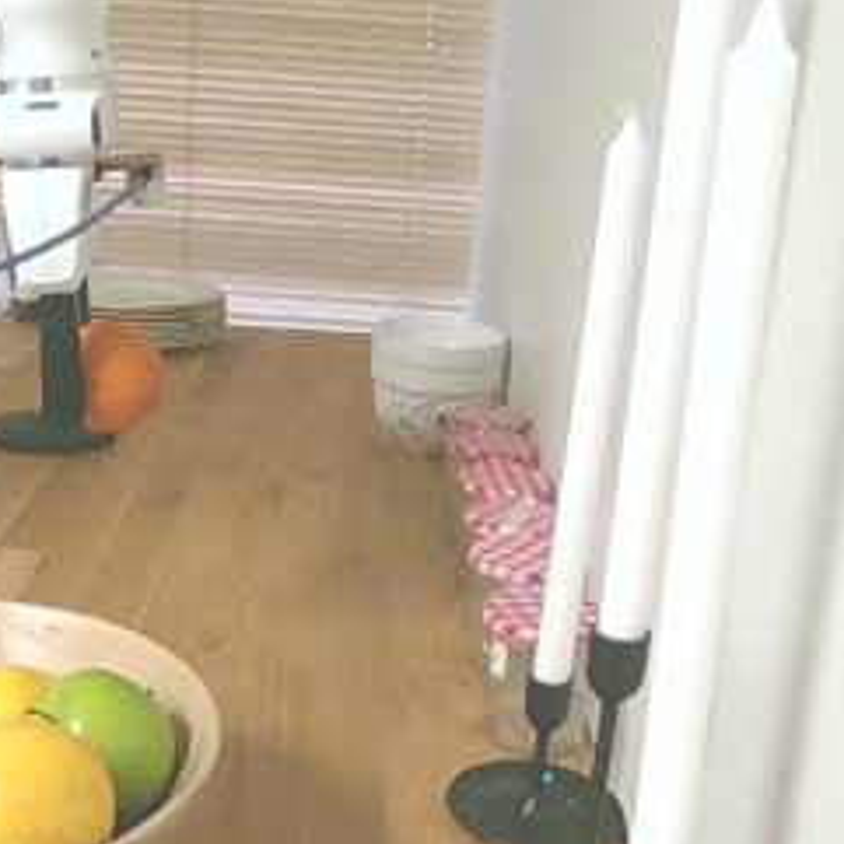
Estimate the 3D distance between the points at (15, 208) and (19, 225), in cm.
1.0
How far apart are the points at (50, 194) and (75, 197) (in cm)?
1.5
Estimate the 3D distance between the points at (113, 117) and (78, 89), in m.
0.033
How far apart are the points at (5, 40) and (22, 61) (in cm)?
1.6
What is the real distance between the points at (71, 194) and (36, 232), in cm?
3.1
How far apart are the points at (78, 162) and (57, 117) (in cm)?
3.0
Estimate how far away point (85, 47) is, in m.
0.843
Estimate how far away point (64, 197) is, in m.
0.805
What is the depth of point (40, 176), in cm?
80.5
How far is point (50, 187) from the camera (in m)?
0.805
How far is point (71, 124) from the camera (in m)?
0.804
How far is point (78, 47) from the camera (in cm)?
83.9
